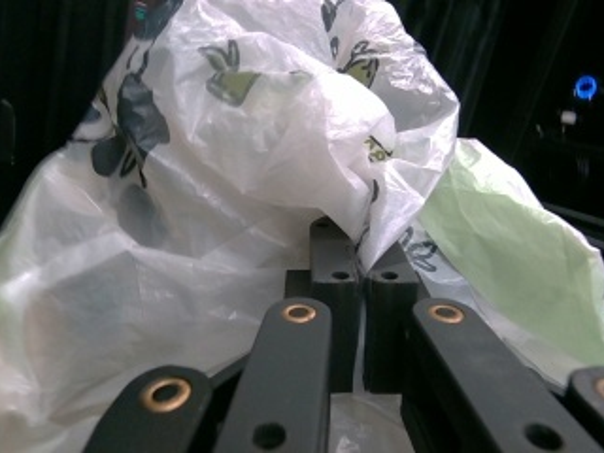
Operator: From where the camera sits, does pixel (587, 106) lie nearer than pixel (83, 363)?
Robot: no
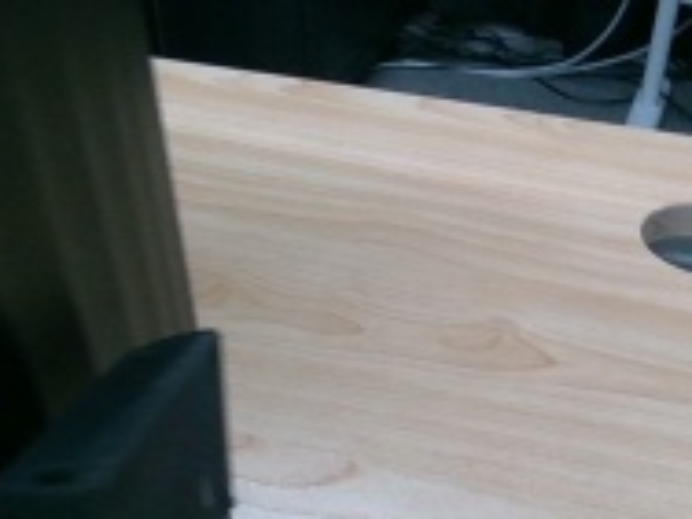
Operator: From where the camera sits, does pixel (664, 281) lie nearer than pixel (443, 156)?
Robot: yes
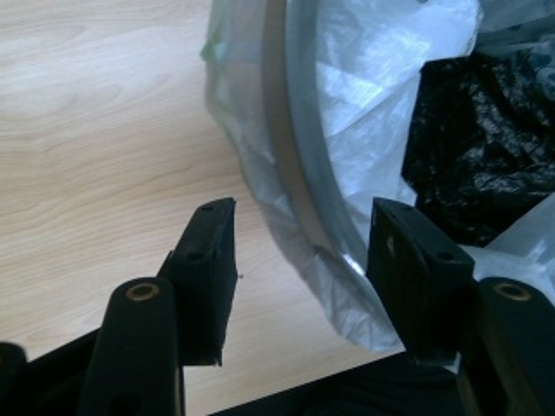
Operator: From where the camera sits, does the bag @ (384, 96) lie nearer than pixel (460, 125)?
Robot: yes
